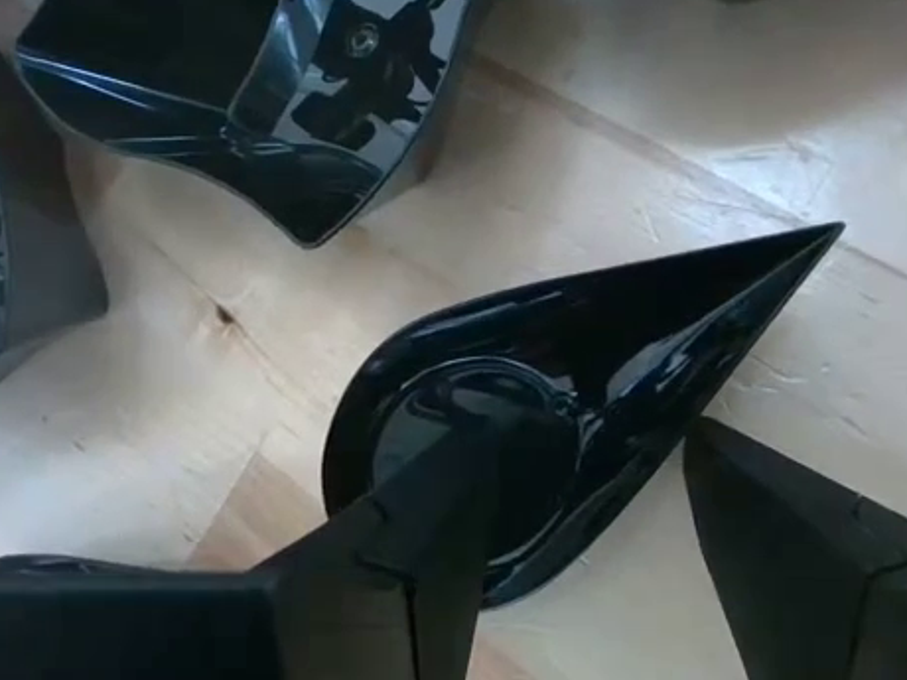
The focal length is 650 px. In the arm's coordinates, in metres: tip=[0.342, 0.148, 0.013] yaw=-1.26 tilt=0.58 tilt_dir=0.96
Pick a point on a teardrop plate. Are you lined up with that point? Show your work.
Teardrop plate: at (570, 397)
Going straight down, the gripper lands at: (591, 442)
Error right in the picture ≈ 0.000 m
Error up in the picture ≈ 0.007 m
Picture right, in the arm's axes = (cos(yaw), sin(yaw)) = (cos(-1.26), sin(-1.26)) = (0.306, -0.952)
Picture up, in the arm's axes = (-sin(yaw), cos(yaw)) = (0.952, 0.306)
Move = error right × picture right + error up × picture up = 0.000 × (0.306, -0.952) + 0.007 × (0.952, 0.306) = (0.007, 0.002) m
Target = tip + move = (0.342, 0.148) + (0.007, 0.002) = (0.349, 0.150) m
Length of the move = √(0.007² + 0.002²) = 0.007 m
Lined up (within 0.02 m)? 0.007 < 0.02, so yes
